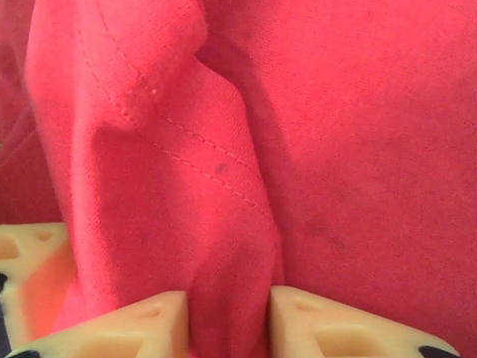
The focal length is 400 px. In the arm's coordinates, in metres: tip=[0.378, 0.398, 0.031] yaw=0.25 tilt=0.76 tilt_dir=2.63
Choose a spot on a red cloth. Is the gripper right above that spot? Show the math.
Red cloth: at (249, 104)
Where the gripper would land: (227, 306)
Offset right in the picture ≈ 0.008 m
Offset up in the picture ≈ 0.047 m
Picture right, in the arm's axes = (cos(yaw), sin(yaw)) = (cos(0.25), sin(0.25)) = (0.969, 0.247)
Picture up, in the arm's axes = (-sin(yaw), cos(yaw)) = (-0.247, 0.969)
Move = offset right * picture right + offset up * picture up = 0.008 * (0.969, 0.247) + 0.047 * (-0.247, 0.969) = (-0.004, 0.048) m
Goal = tip + move = (0.378, 0.398) + (-0.004, 0.048) = (0.374, 0.446) m
Distance to move = sqrt((-0.004)^2 + 0.048^2) = 0.048 m
Lined up (within 0.02 m)? 0.048 >= 0.02, so no
